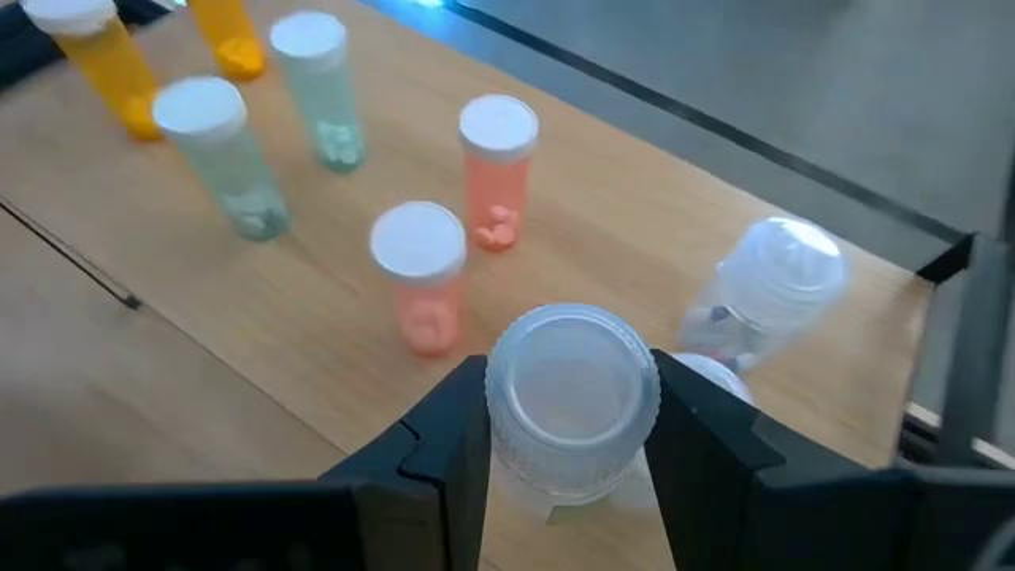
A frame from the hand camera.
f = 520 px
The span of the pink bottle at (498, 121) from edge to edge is 2 centimetres.
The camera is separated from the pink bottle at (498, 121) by 17 centimetres.
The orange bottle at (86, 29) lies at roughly 19 centimetres from the camera.
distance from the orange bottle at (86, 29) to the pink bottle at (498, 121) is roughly 16 centimetres
